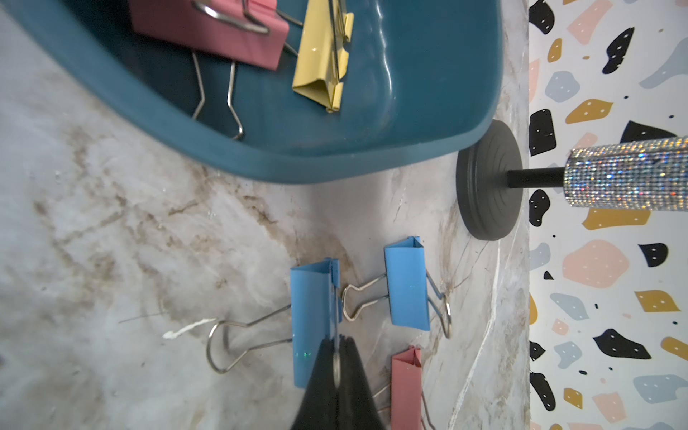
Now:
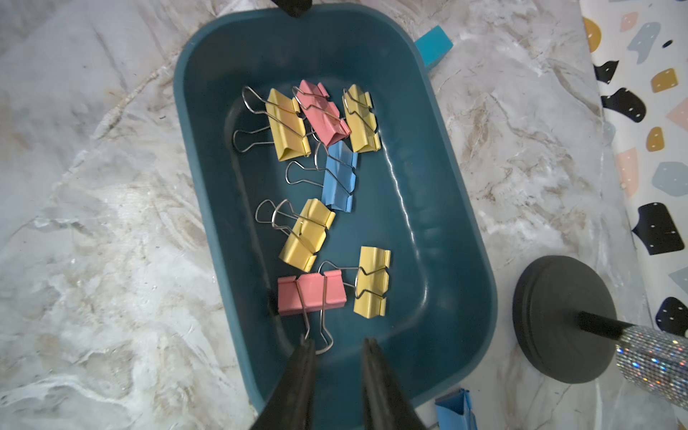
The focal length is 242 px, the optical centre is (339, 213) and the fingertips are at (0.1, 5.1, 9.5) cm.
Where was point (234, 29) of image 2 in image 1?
out of view
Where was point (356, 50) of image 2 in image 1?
out of view
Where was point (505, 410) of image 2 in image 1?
[441, 263]
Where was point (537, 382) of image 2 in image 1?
[465, 241]
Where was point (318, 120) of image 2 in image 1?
out of view
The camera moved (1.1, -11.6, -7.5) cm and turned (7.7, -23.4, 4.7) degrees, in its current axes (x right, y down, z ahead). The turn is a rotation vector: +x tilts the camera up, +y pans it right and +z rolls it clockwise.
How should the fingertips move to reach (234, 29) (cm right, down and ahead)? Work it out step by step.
Same point in image 1: out of view, so can't triangulate
Depth by eye ≈ 15.5 cm
Right of the camera ≈ -6.7 cm
Down from the camera ≈ -11.0 cm
Offset = (right, down, depth) - fingertips = (-6.7, -11.0, 15.5) - (0.1, 5.1, 9.5) = (-6.8, -16.1, 6.0) cm
Between the fingers? no
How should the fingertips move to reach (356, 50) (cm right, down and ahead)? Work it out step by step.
Same point in image 1: out of view, so can't triangulate
Depth by eye ≈ 19.9 cm
Right of the camera ≈ 1.4 cm
Down from the camera ≈ -12.5 cm
Offset = (right, down, depth) - fingertips = (1.4, -12.5, 19.9) - (0.1, 5.1, 9.5) = (1.3, -17.6, 10.4) cm
Between the fingers? no
